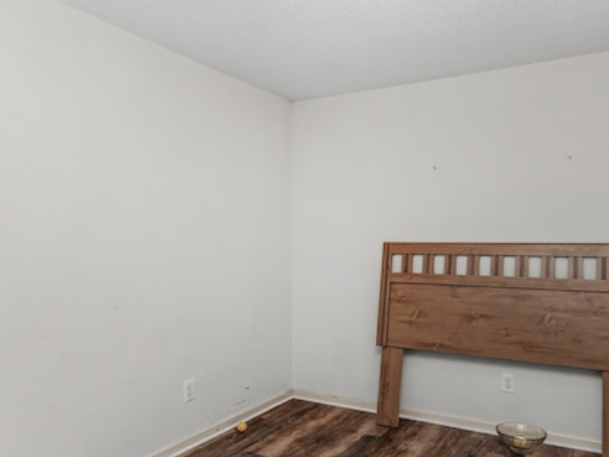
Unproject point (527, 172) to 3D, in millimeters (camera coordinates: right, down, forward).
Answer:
(1396, -352, 2862)

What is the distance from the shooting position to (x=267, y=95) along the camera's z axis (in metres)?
3.63

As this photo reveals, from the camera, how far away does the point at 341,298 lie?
3608 millimetres

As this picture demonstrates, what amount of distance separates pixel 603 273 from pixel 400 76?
1774mm

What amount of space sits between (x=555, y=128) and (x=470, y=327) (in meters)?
1.33

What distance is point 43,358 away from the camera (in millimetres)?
2309

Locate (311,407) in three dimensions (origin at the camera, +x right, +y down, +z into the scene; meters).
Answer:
(0.06, 1.31, 3.56)

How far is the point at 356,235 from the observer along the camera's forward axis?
11.7 feet

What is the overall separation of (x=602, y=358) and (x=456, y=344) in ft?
2.74

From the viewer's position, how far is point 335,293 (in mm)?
3637

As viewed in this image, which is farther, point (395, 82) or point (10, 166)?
point (395, 82)

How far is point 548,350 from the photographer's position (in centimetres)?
265

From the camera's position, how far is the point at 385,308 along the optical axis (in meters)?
3.26

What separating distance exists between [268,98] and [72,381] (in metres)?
2.23

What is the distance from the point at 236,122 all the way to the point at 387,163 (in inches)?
42.4

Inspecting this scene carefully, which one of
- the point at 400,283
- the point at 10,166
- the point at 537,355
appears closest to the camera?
the point at 10,166

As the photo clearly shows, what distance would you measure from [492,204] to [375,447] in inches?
65.4

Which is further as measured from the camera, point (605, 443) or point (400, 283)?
point (400, 283)

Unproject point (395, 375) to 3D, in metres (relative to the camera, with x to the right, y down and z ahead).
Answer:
(0.62, 0.98, 3.17)

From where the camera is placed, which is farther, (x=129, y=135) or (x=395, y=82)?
(x=395, y=82)

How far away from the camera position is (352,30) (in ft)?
8.26

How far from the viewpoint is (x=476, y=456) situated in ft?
8.68

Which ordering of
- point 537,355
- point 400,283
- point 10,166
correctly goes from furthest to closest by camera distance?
point 400,283 → point 537,355 → point 10,166
